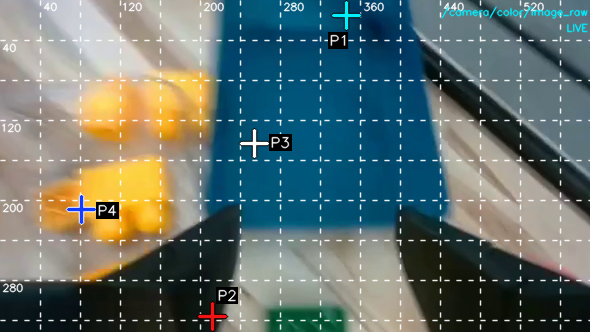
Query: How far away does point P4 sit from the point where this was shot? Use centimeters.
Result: about 24.9 centimetres
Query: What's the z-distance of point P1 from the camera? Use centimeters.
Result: about 37.4 centimetres
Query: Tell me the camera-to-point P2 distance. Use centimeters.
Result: about 7.9 centimetres
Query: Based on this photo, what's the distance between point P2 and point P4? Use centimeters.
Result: about 22.5 centimetres
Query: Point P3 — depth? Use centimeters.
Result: about 32.4 centimetres
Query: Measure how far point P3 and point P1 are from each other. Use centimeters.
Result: about 18.9 centimetres
